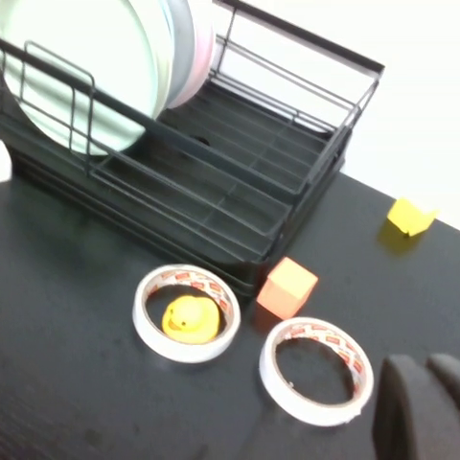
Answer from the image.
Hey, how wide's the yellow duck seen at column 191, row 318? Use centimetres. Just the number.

4.8

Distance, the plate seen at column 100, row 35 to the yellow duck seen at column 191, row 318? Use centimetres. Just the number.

29.9

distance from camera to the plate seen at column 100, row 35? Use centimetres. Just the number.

57.8

